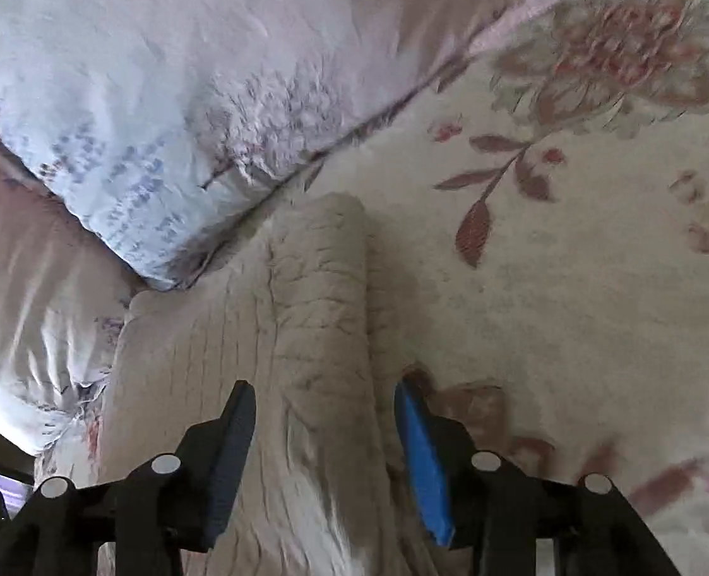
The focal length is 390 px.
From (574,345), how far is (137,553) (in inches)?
5.93

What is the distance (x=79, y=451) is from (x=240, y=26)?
1.800ft

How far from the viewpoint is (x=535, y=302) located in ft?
0.49

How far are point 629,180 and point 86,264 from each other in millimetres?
449

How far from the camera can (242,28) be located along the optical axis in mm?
201

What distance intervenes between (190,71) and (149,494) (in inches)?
9.92

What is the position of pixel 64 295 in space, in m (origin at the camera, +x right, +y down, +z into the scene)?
(-0.306, 0.007, 0.329)

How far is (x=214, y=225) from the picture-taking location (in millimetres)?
320

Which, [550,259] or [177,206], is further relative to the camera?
[177,206]

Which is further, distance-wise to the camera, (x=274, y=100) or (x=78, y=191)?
(x=78, y=191)

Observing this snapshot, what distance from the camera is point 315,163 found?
0.31 m

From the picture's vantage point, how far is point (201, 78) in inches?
8.73

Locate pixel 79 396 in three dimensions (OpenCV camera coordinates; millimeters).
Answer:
(-375, 151, 423)

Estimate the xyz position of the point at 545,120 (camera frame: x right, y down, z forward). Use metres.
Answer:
(0.109, -0.094, 0.186)

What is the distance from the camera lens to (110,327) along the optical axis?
35.2 cm

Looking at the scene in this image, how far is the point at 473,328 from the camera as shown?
0.17 m

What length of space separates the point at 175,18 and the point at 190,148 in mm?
101

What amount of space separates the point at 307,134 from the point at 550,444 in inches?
9.87

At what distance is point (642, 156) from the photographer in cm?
14.0

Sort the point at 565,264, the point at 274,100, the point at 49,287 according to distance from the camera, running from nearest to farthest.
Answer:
the point at 565,264, the point at 274,100, the point at 49,287

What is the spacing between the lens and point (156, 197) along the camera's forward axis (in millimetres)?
285

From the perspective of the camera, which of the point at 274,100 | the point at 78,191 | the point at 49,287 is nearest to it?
the point at 274,100

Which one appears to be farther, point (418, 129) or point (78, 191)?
point (78, 191)
